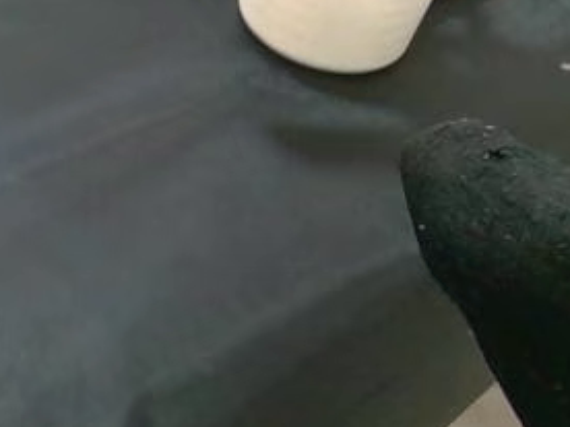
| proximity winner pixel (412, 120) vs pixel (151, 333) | pixel (151, 333) |
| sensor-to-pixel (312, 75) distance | 26 cm |
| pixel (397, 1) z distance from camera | 24 cm |
